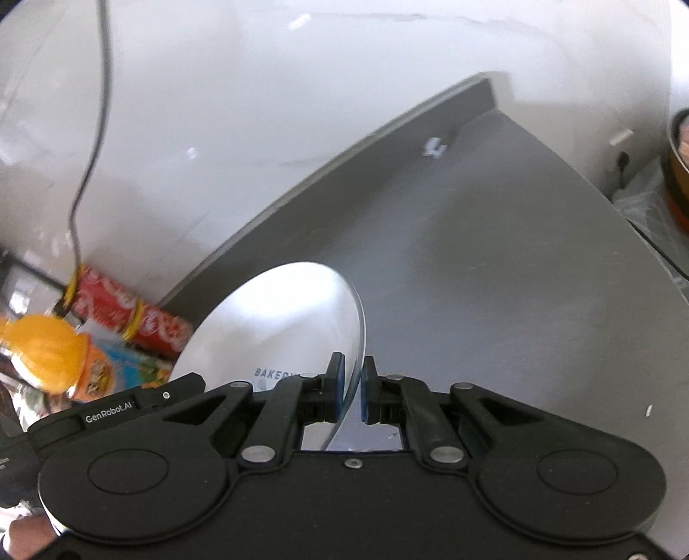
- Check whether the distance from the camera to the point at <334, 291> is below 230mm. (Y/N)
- Y.
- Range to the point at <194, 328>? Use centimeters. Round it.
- About 48cm.
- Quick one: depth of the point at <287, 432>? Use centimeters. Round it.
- About 6cm.
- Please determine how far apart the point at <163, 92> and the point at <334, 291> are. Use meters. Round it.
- About 0.26m.
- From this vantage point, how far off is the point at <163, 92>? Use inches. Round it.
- About 9in.
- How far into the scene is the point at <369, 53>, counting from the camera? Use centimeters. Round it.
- About 27cm.
